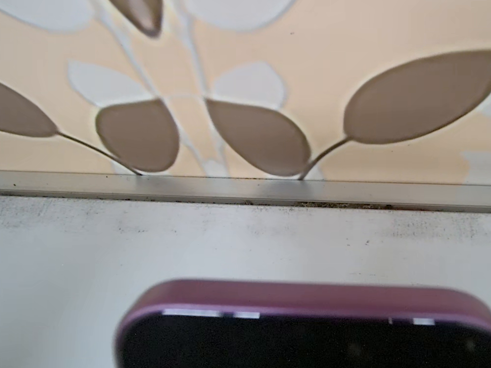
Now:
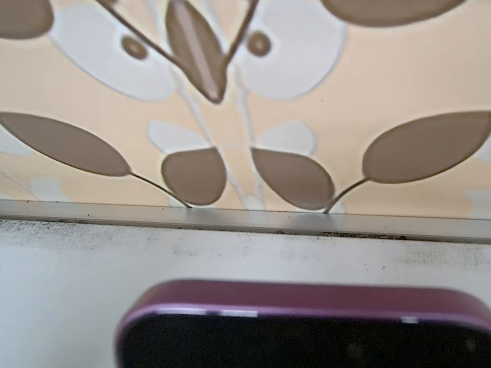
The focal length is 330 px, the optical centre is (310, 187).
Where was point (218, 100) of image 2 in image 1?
[155, 32]
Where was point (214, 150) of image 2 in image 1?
[159, 102]
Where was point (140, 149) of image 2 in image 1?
[63, 100]
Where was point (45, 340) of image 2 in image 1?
out of view
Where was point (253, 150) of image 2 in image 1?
[208, 102]
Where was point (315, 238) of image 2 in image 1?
[289, 209]
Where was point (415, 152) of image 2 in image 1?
[407, 105]
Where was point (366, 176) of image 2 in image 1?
[348, 136]
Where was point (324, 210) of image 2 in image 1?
[299, 176]
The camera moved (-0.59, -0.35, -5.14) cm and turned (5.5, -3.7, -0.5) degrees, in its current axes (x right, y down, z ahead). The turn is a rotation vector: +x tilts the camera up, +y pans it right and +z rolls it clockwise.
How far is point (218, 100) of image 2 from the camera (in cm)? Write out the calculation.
In image 1: (155, 32)
Lens distortion: small, but non-square pixels can throw off triangulation
Depth by eye ≈ 25.8 cm
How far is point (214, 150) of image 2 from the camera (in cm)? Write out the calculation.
In image 1: (159, 102)
Lens distortion: small, but non-square pixels can throw off triangulation
Depth by eye ≈ 30.6 cm
